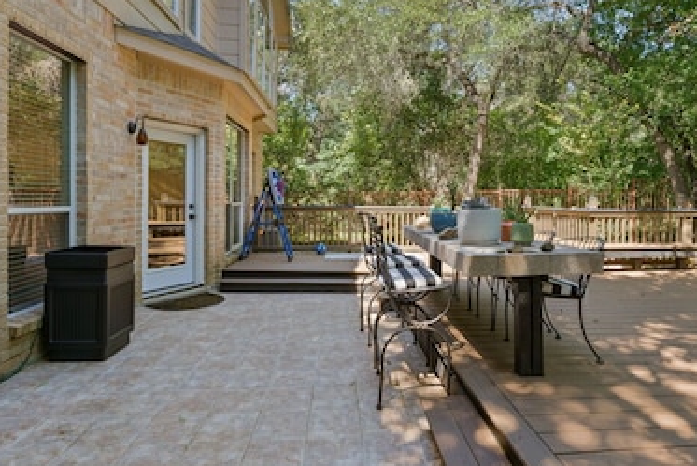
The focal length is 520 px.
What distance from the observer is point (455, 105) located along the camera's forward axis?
15719 millimetres

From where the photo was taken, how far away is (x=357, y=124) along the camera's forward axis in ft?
56.1

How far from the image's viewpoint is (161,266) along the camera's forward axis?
6669 mm

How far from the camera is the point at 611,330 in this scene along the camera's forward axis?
4.74m

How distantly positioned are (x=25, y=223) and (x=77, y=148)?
36.5 inches

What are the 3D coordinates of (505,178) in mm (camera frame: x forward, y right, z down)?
(17231, 5308, -1844)

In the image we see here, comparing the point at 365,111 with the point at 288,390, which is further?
the point at 365,111

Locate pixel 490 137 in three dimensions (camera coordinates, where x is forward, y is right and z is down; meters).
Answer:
(15.51, 4.34, -2.91)

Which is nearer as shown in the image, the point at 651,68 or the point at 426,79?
the point at 651,68

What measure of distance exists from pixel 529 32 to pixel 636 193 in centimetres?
457

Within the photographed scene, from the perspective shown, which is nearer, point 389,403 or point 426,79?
point 389,403

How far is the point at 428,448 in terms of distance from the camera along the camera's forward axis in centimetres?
287

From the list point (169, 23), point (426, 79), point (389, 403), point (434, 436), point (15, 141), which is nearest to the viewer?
point (434, 436)

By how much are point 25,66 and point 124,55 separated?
61.0 inches

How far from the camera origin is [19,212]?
4194 millimetres

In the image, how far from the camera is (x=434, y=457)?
277 centimetres

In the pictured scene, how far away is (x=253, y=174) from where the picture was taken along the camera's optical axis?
1072 cm

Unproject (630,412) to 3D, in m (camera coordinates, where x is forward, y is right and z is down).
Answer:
(2.93, 1.59, 1.00)

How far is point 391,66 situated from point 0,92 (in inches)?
437

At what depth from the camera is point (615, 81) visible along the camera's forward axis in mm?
9609

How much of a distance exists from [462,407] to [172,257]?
4.67 m

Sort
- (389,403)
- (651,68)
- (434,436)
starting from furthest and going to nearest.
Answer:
1. (651,68)
2. (389,403)
3. (434,436)

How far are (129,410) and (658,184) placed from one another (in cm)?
1246
